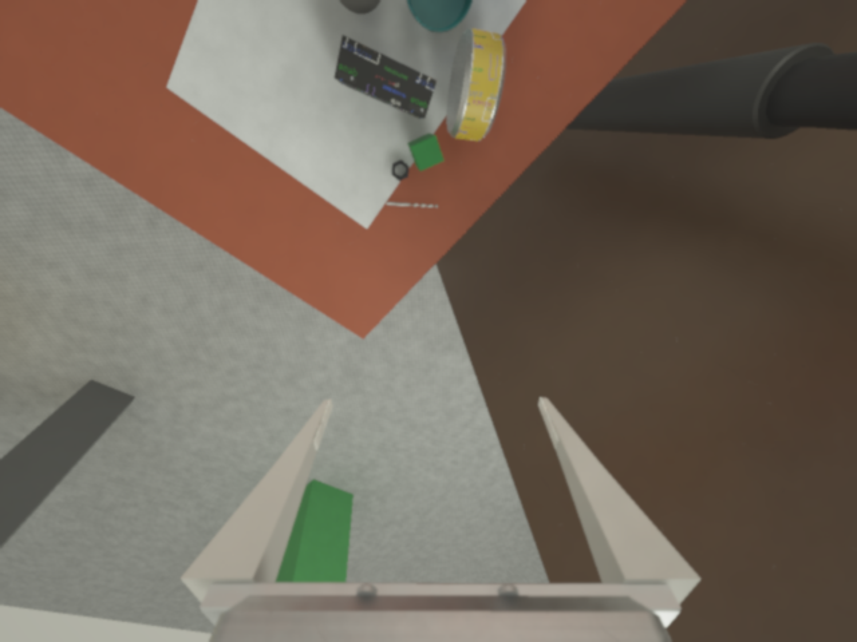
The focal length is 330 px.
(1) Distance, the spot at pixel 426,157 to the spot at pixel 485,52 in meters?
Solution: 0.09
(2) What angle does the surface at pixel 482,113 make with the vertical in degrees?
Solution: 62
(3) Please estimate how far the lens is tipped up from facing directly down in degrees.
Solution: 32
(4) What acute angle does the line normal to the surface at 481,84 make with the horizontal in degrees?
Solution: 90
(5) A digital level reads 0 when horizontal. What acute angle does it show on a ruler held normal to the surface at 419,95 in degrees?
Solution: 90
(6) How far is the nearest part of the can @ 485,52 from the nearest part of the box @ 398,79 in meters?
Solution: 0.02
